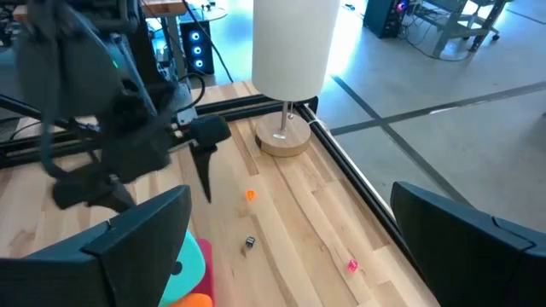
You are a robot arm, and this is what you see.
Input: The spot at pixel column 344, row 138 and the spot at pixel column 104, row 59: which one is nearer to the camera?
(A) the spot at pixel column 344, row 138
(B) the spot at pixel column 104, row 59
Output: (B)
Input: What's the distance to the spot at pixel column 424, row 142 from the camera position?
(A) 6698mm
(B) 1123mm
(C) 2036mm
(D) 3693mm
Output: (C)
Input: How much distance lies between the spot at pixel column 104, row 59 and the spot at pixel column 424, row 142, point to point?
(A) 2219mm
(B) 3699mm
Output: (A)
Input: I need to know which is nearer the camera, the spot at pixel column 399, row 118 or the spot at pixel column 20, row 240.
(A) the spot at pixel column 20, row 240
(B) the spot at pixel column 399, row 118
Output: (A)
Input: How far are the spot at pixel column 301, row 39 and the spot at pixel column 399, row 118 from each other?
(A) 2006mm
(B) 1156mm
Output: (A)
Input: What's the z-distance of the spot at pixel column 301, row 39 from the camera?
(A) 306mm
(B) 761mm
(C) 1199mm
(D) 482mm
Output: (D)
